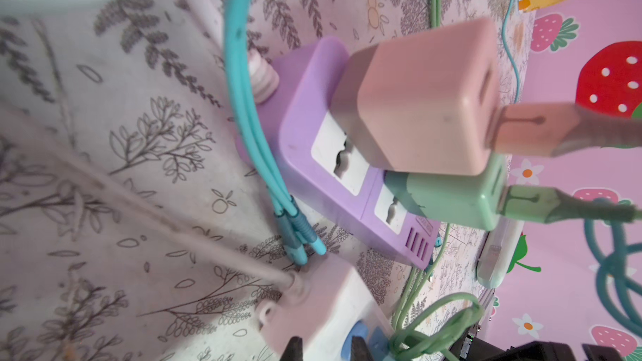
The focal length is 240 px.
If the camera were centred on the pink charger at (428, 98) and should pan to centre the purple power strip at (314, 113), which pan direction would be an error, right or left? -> Right.
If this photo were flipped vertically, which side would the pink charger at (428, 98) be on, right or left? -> Right.
